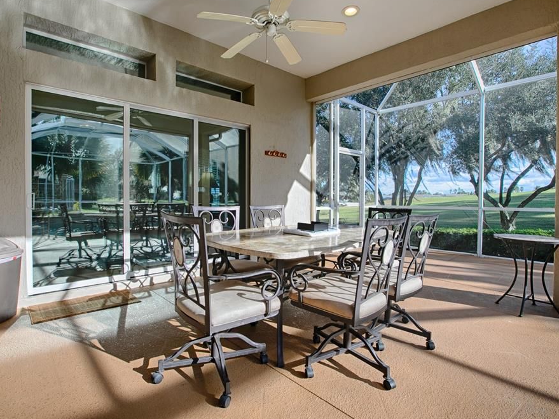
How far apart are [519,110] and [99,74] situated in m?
7.69

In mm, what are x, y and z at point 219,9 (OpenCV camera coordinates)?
(-734, -2452, 3703)

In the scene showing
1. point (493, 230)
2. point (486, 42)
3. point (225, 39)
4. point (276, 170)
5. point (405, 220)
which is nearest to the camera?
point (405, 220)

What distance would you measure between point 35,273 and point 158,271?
51.7 inches

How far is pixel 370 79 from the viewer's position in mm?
4814

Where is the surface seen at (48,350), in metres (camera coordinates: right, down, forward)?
(-1.67, 1.01, 2.20)

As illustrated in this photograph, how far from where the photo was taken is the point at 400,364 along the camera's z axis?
2018mm

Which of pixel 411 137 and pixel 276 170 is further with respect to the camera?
pixel 411 137

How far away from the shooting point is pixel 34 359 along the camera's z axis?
6.81 feet

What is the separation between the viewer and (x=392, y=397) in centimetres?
167

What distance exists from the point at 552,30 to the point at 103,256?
5.73 m

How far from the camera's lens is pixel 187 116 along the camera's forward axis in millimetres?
4335

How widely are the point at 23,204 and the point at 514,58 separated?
27.0ft

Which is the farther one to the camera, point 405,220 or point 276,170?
point 276,170

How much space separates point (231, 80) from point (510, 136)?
235 inches

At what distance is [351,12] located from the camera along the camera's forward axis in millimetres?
3715

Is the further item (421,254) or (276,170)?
(276,170)

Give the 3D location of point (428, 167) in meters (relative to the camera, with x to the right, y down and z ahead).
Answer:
(3.51, -0.99, 7.10)

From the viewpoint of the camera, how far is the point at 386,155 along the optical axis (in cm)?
751

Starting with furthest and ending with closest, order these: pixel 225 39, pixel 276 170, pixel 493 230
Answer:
pixel 493 230 → pixel 276 170 → pixel 225 39

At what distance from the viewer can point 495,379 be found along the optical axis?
186cm

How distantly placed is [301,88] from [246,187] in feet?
7.58

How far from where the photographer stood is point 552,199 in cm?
619
